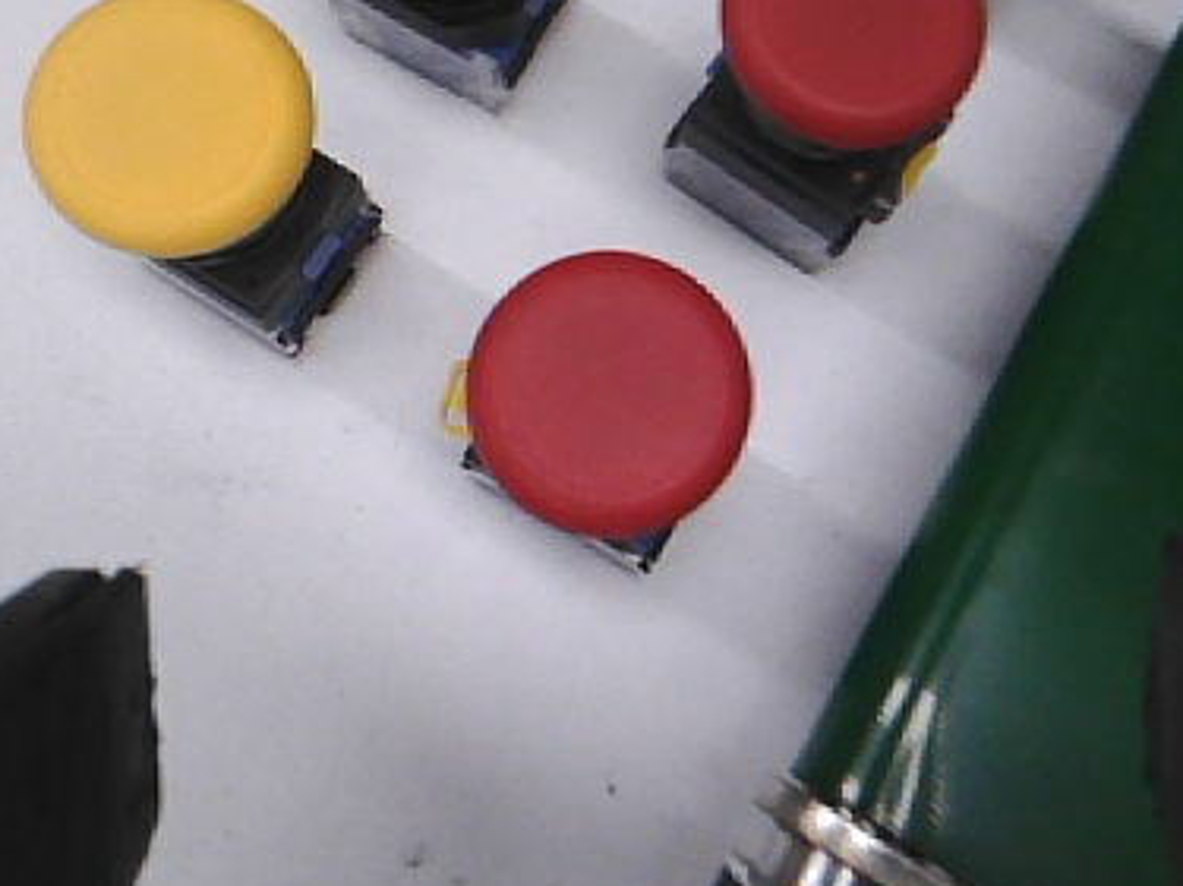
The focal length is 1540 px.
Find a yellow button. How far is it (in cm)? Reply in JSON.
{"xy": [175, 108], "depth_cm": 20.7}
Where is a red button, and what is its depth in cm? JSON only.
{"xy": [607, 383], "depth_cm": 20.3}
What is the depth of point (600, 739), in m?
0.26
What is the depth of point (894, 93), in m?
0.21
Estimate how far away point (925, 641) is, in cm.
20.3
